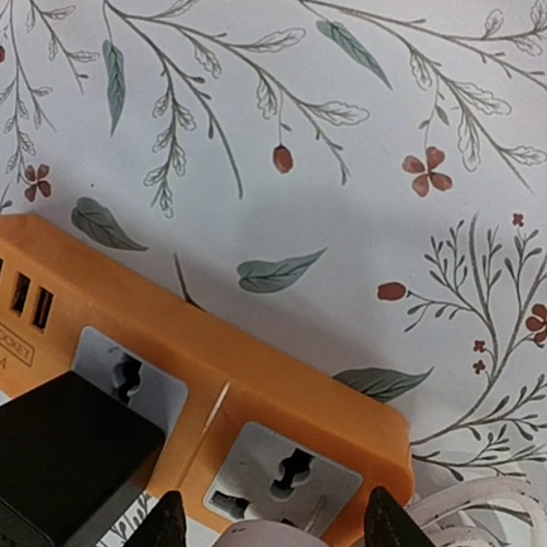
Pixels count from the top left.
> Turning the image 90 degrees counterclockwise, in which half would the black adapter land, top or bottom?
Bottom
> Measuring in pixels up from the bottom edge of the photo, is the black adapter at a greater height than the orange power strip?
No
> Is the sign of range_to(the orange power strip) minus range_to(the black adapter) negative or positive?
Positive
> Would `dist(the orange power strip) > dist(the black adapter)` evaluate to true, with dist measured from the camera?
Yes
